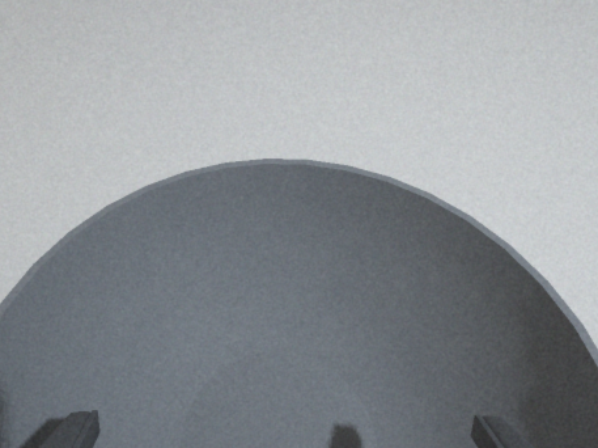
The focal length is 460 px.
State the lateral offset of the spot at pixel column 319, row 274 with respect to the gripper tips. I need it in cm.
Right 2.0cm.
Left or right of the claw is the spot at pixel column 416, row 163?
Right.
Give the straight-line distance between the bowl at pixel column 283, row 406 and the tool tip. I need it in cm.
6.5cm.
Given the gripper's current pointing direction, how far ahead of the fingertips is the spot at pixel column 319, row 274, in cm?
8.4cm.
Homework: given the wrist camera view, must the robot's hand move up or down to point directly at the spot at pixel column 416, row 163?
Up.
